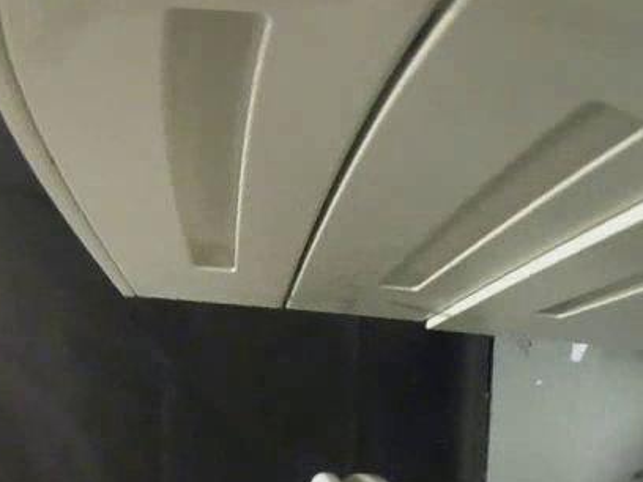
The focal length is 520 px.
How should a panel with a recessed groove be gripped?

Gently, by its recess or edge

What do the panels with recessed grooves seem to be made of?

Smooth molded plastic

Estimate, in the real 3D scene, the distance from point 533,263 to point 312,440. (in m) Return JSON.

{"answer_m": 0.900}

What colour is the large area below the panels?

Black

